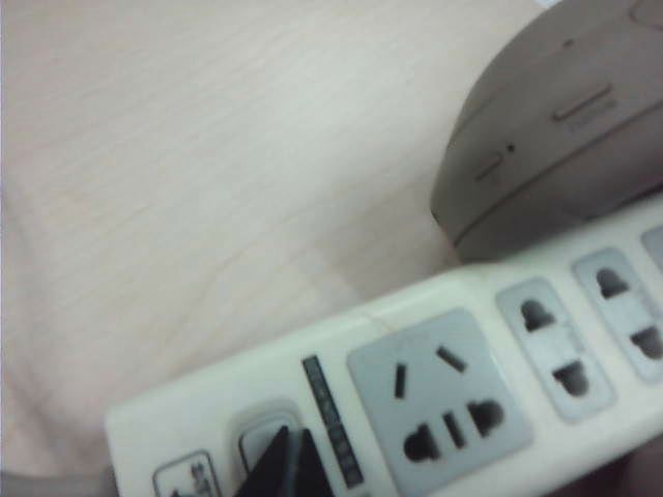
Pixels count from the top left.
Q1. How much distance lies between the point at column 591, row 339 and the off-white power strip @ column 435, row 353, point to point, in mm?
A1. Approx. 39 mm.

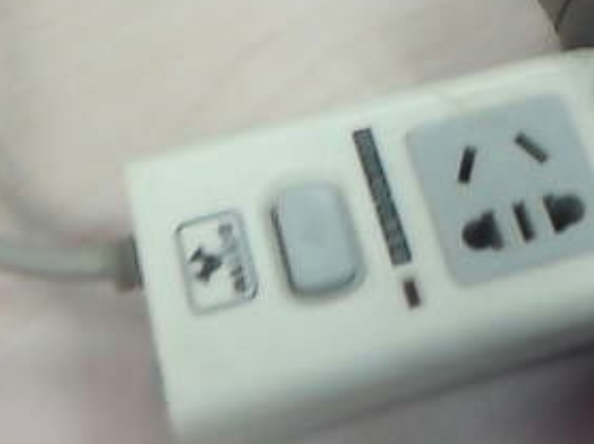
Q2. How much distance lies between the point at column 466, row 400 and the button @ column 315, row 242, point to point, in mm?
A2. Approx. 52 mm.

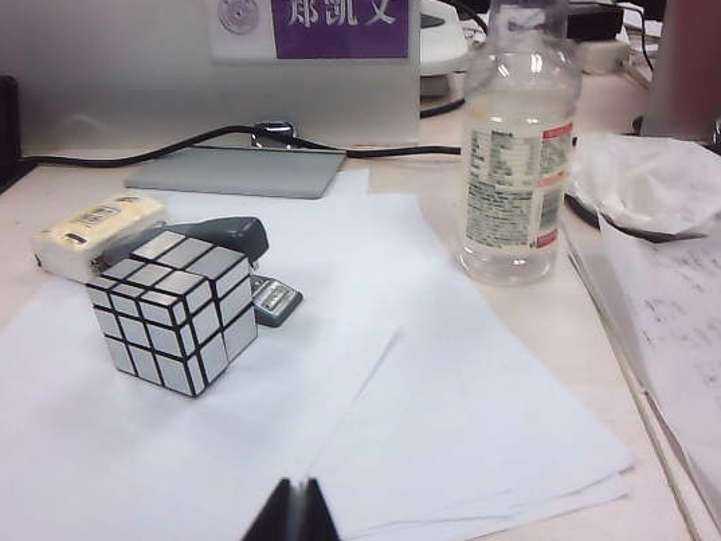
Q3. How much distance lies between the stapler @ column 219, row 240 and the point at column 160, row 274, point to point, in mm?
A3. Approx. 46 mm.

